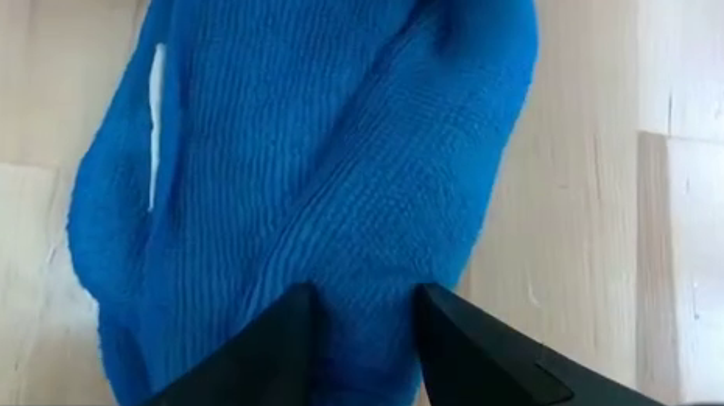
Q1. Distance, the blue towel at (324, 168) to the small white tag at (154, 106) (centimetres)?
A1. 4 cm

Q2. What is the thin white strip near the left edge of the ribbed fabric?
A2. Probably a fabric tag

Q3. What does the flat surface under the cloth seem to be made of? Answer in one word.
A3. Wood

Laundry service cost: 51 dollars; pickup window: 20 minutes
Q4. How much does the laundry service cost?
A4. 51 dollars

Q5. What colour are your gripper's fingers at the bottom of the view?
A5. Your gripper's fingers are black.

